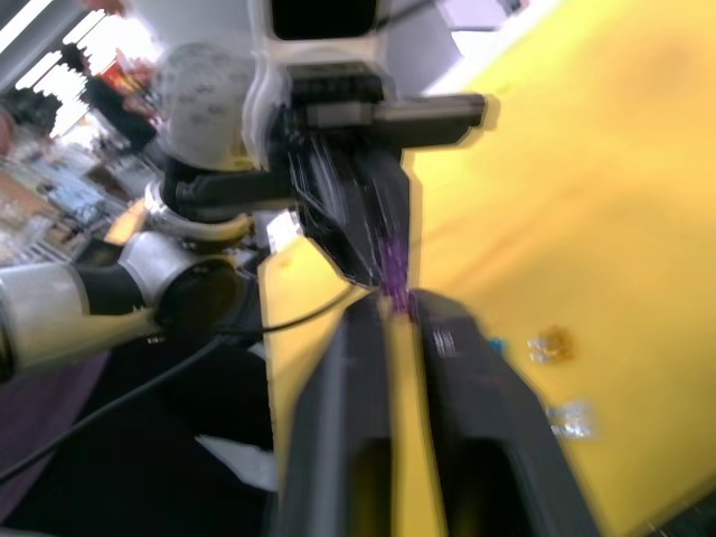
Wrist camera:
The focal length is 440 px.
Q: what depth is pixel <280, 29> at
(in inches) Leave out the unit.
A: 5.6
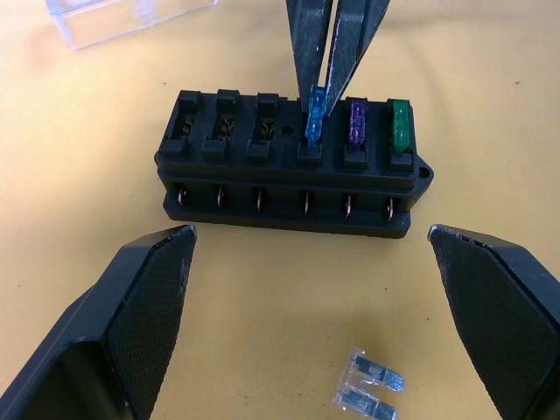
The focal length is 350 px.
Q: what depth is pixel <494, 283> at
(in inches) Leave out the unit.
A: 2.8
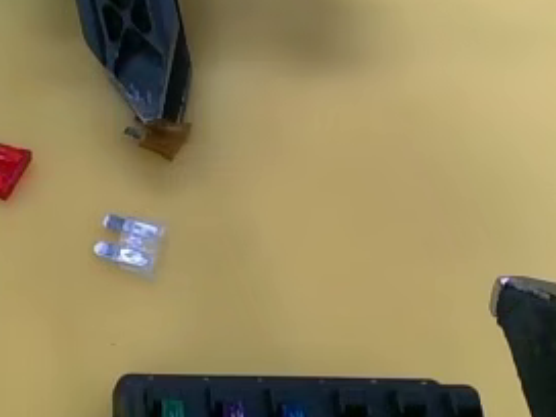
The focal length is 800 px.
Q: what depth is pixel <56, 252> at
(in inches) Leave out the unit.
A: 9.1
